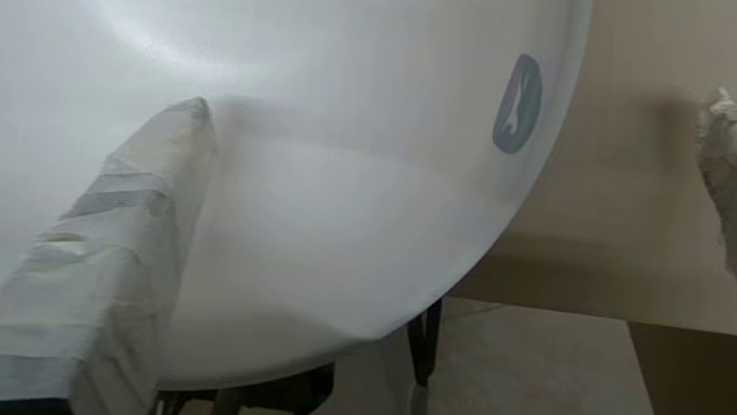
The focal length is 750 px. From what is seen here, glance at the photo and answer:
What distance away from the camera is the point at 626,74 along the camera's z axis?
0.143 meters

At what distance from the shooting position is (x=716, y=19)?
137mm

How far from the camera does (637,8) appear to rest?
0.138 metres

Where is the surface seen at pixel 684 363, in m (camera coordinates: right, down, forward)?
(0.266, 0.131, 0.621)

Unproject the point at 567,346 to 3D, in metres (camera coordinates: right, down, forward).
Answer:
(0.340, 0.235, 1.265)

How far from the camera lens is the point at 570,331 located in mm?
1248

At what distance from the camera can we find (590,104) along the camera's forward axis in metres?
0.147

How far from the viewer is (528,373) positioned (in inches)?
51.30

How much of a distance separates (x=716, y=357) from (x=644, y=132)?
1.505 feet

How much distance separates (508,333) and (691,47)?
1.171m

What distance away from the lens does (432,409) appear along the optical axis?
136.2 centimetres

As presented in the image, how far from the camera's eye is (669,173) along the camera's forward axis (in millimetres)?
152

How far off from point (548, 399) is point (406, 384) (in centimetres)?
39.5

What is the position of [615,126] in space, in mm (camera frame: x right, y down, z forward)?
(50, -16, 149)

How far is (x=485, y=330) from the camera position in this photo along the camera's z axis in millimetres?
1272
